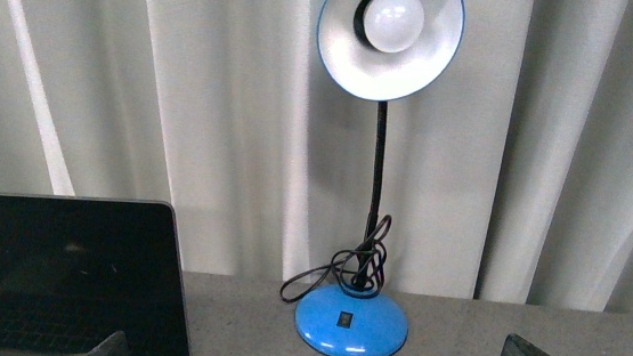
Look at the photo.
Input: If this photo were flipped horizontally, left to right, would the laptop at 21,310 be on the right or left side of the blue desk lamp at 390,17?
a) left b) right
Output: b)
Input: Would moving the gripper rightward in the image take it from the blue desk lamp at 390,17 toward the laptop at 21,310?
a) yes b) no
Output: b)
